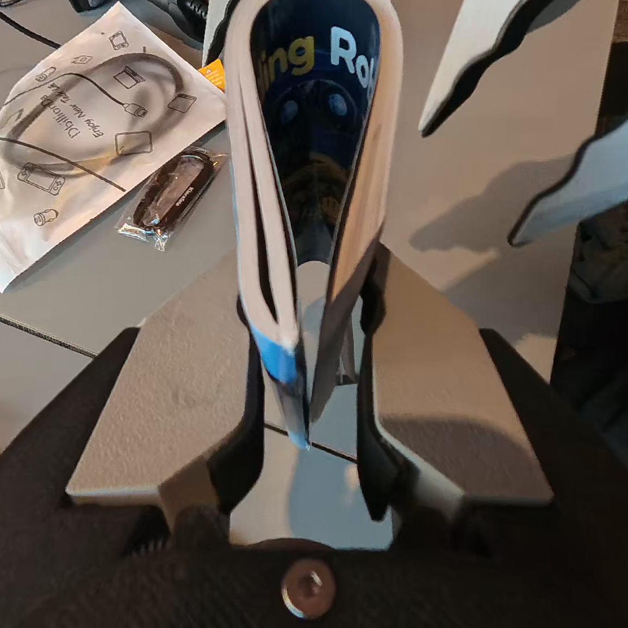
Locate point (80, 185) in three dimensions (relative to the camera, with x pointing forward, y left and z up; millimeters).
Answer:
(316, 173, 96)

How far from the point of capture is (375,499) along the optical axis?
81 millimetres

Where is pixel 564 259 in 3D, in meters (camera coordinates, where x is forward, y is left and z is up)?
(0.272, -0.157, 0.036)

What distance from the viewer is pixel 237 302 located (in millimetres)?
100

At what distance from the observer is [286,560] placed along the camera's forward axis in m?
0.054

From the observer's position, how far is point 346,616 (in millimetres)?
50

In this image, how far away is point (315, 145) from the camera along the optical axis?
0.453ft

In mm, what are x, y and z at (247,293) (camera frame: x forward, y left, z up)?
(76, 12, 4)

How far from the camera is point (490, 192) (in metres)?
0.294

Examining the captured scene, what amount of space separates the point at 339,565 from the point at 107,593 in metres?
0.026

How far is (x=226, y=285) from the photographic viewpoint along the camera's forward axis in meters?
0.107

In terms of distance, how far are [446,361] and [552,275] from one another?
222 millimetres

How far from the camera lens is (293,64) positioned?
112 millimetres

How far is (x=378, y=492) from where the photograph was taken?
8.0 centimetres
